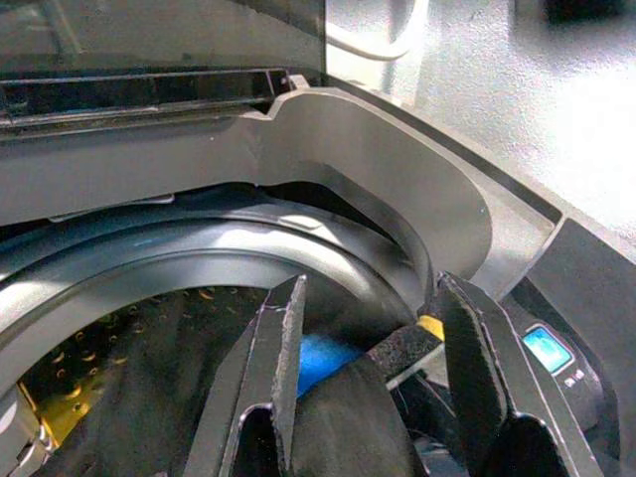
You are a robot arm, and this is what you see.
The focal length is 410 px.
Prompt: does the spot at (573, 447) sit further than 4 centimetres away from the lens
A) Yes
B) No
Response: A) Yes

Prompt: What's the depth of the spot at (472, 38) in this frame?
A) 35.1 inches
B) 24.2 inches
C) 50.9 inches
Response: B) 24.2 inches

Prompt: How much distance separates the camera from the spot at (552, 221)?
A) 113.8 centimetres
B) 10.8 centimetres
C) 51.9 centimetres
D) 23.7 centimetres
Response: D) 23.7 centimetres

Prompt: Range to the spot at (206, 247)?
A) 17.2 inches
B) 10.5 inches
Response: A) 17.2 inches

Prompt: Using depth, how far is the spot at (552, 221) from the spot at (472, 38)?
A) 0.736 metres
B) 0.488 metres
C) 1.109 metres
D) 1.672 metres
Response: B) 0.488 metres

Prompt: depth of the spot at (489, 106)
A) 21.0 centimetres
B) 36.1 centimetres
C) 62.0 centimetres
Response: C) 62.0 centimetres

